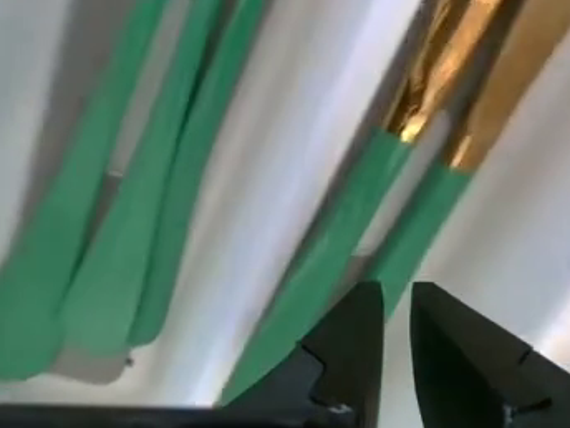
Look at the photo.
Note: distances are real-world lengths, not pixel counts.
<question>Please give distance of point (446, 116) from point (158, 256). Tell me briefly.</question>
<answer>Straight line: 7.0cm.</answer>
<question>What depth would a depth sensor at the camera report for point (486, 418)? Tell me briefly.</question>
<answer>Depth: 6.1cm.</answer>
<question>distance camera point (285, 43)
Tell me briefly.</question>
<answer>Roughly 9.7cm.</answer>
<question>Tell me if point (158, 256) is nearer to the camera than 8cm. (Y/N)</question>
<answer>N</answer>
<question>Find the distance between point (443, 211) and the camera. Tell me briefly.</question>
<answer>Point (443, 211) sits about 11.3cm away.</answer>
<question>Give me the depth of point (446, 116). Tell me briefly.</question>
<answer>It's 10.6cm away.</answer>
<question>depth check: point (55, 224) vs point (323, 43), which is farther
Tell me briefly.</question>
<answer>Point (55, 224) lies farther out.</answer>
